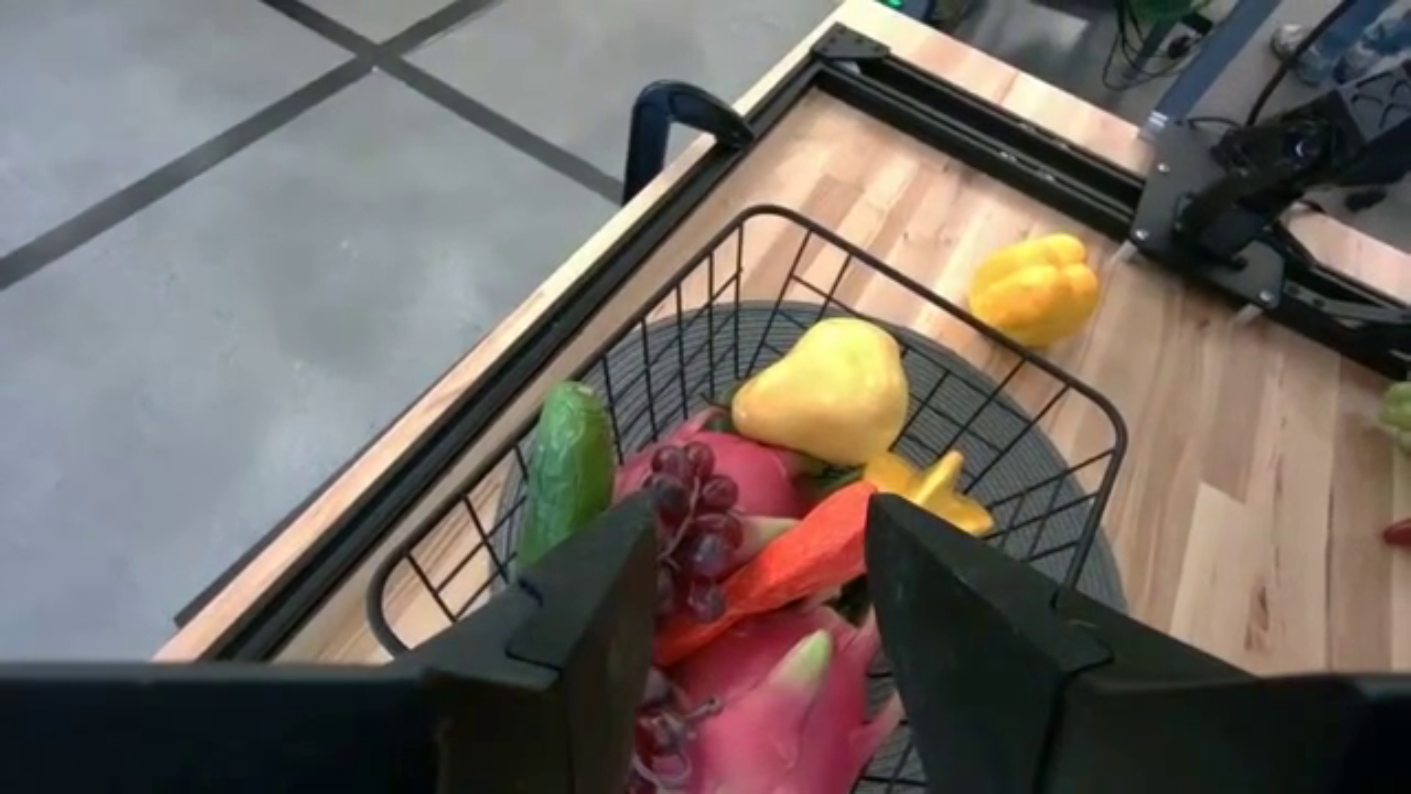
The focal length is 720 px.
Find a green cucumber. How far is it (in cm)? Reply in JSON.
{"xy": [569, 462], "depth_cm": 28.6}
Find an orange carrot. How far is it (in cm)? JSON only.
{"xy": [770, 567], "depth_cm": 30.6}
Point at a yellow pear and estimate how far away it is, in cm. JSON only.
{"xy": [821, 395], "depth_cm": 36.5}
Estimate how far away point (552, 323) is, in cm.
47.0
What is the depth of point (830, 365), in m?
0.366
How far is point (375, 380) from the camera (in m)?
1.502
